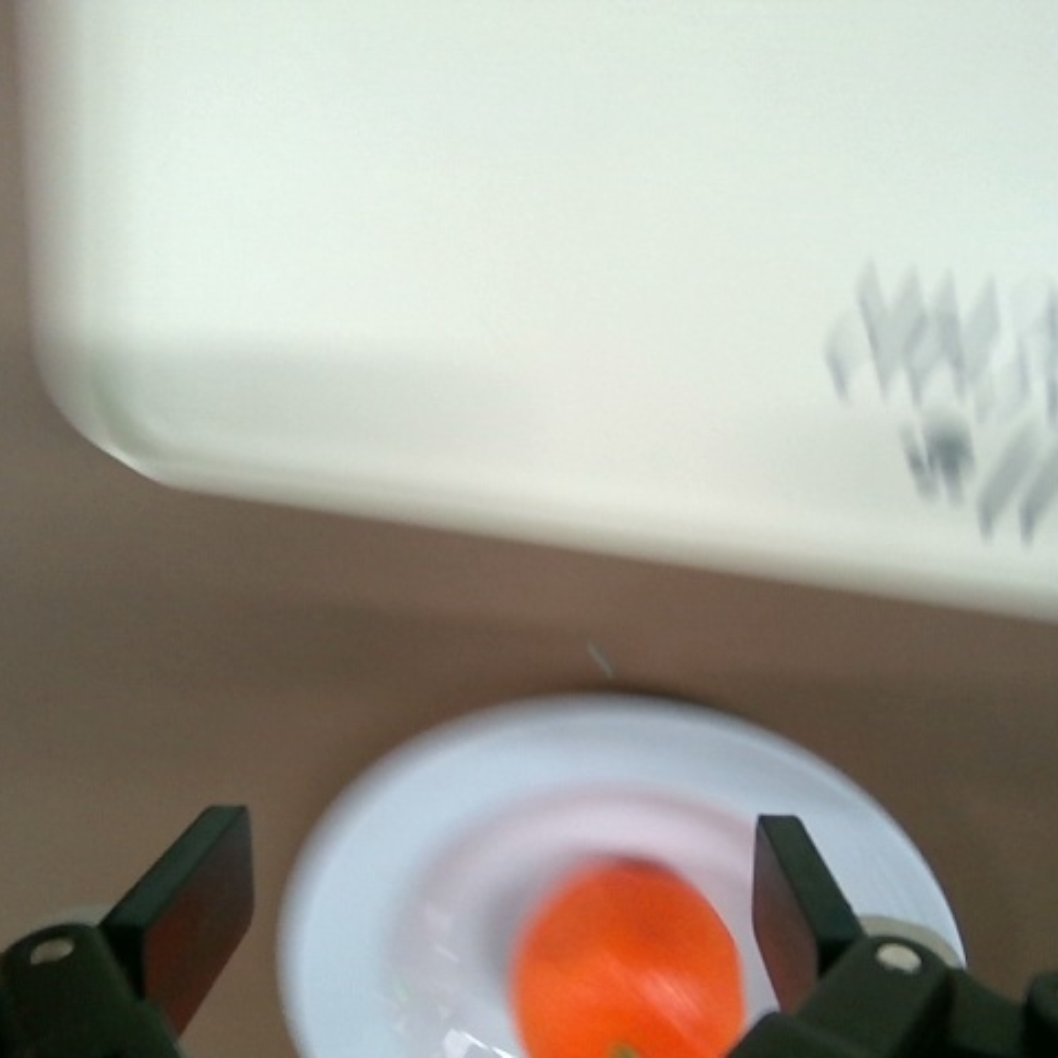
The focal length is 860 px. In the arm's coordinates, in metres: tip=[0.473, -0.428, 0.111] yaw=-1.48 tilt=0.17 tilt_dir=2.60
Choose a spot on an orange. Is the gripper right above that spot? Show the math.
Orange: at (629, 959)
Going straight down, the gripper lands at: (563, 647)
Offset right in the picture ≈ 0.023 m
Offset up in the picture ≈ -0.079 m
Picture right, in the arm's axes = (cos(yaw), sin(yaw)) = (cos(-1.48), sin(-1.48)) = (0.091, -0.996)
Picture up, in the arm's axes = (-sin(yaw), cos(yaw)) = (0.996, 0.091)
Move = offset right · picture right + offset up · picture up = 0.023 · (0.091, -0.996) + (-0.079) · (0.996, 0.091) = (-0.077, -0.030) m
Goal = tip + move = (0.473, -0.428) + (-0.077, -0.030) = (0.396, -0.458) m
Length of the move = √((-0.077)² + (-0.030)²) = 0.083 m
Lined up (within 0.02 m)? 0.083 ≥ 0.02, so no
